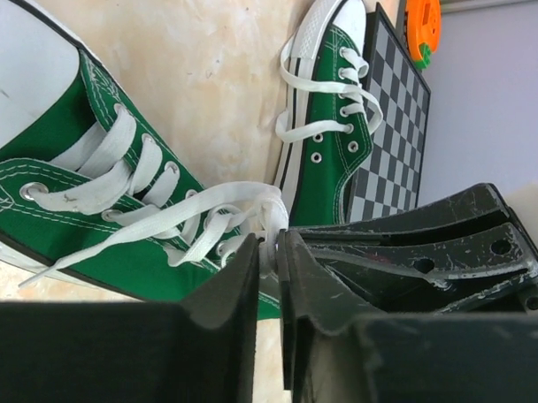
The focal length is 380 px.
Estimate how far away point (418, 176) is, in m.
0.69
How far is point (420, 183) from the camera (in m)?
0.72
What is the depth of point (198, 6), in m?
0.26
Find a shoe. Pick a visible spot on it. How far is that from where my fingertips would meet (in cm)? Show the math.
Where the fingertips would meet: pixel (273, 240), depth ~ 14.9 cm
Shoe: pixel (326, 128), depth ~ 31.7 cm
Ahead = object depth - fingertip depth = 31.7 - 14.9 = 16.8 cm
Right of the fingertips ~ 4.3 cm
Down from the fingertips ~ -7.1 cm
Distance = sqrt(ahead**2 + right**2 + down**2) = sqrt(16.8**2 + 4.3**2 + (-7.1)**2) = 18.7 cm
